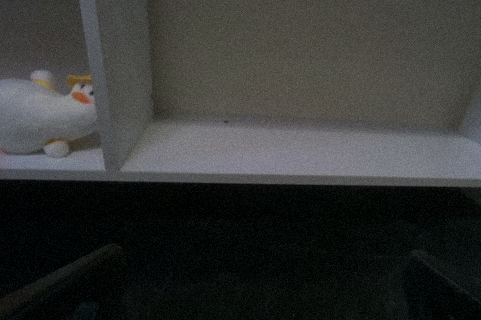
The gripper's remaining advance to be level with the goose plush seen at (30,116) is 195mm.
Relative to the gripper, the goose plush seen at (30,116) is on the left.
